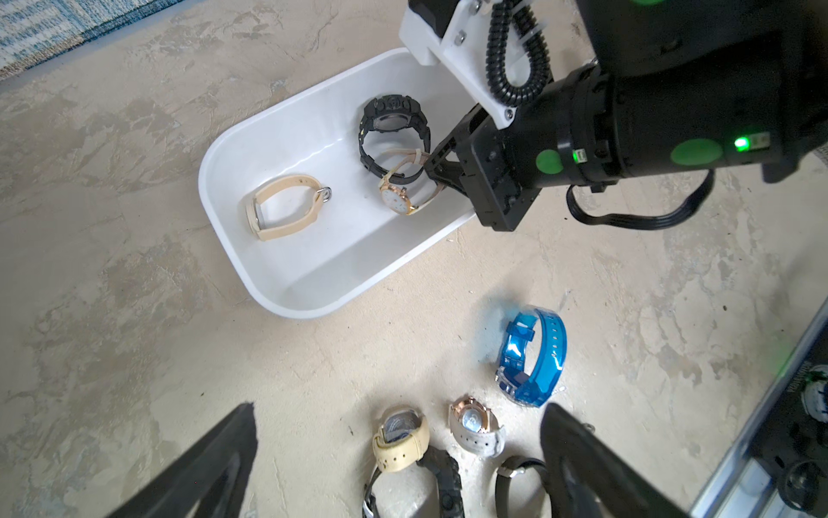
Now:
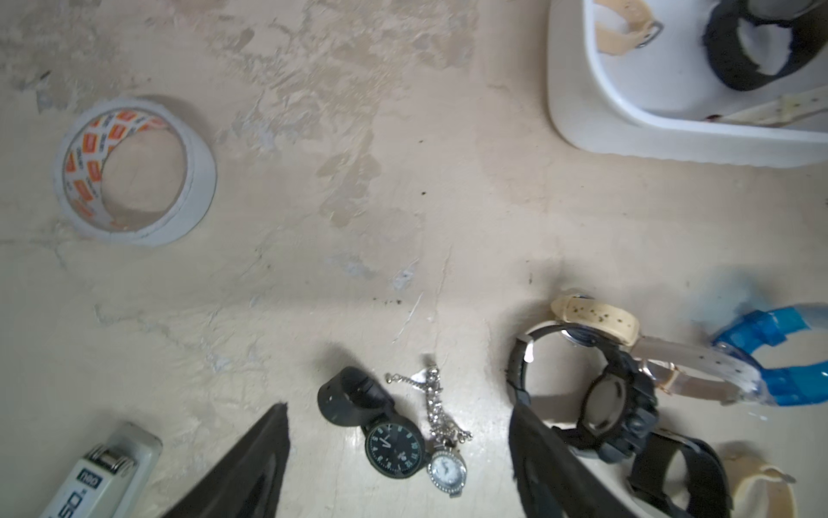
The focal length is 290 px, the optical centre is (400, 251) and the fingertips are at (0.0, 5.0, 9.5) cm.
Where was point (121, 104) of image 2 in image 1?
out of view
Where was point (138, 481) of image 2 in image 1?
out of view
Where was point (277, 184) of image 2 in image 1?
out of view
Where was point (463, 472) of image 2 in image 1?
out of view
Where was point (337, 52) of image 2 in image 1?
[86, 377]
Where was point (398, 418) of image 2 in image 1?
out of view
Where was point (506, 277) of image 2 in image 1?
[332, 445]
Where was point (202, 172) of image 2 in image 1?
out of view
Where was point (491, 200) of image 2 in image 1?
[287, 394]
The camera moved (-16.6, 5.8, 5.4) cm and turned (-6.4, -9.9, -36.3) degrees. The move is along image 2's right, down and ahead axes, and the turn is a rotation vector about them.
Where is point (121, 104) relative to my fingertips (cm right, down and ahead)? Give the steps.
Match in image 1: out of view, so can't triangulate
Depth by eye ~ 19.5 cm
Right of the camera ~ -18.8 cm
Down from the camera ~ -9.3 cm
Offset = (right, down, depth) - fingertips = (-18.8, -9.3, 19.5) - (0.0, 5.0, 9.5) = (-18.8, -14.3, 10.0) cm
Between the fingers? no
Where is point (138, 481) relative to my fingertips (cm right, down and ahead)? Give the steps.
Match in image 1: out of view, so can't triangulate
Depth by eye ~ 18.9 cm
Right of the camera ~ -17.1 cm
Down from the camera ~ 14.1 cm
Offset = (right, down, depth) - fingertips = (-17.1, 14.1, 18.9) - (0.0, 5.0, 9.5) = (-17.1, 9.1, 9.4) cm
Between the fingers? no
